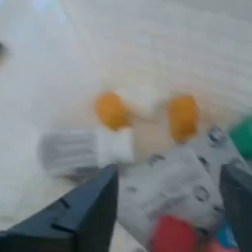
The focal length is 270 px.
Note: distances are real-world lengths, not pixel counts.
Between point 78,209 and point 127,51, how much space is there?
301 mm

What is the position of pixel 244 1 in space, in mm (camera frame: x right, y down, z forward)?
(94, -99, 206)

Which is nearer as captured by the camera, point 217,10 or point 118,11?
point 217,10

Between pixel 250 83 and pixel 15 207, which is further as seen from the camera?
pixel 15 207

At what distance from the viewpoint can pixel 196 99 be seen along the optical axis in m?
0.35

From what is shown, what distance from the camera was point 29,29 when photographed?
333 millimetres

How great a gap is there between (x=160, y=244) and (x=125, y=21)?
25.0cm

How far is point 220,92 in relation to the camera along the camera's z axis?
1.028 feet

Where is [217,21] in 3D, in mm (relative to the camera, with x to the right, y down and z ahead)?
(83, -94, 235)

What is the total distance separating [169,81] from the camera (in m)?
0.35

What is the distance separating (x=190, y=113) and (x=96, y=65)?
0.525ft

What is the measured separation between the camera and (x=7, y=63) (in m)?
0.32

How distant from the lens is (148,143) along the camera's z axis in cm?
38.5

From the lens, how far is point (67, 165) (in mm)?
325

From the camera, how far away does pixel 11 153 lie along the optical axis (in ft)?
1.20
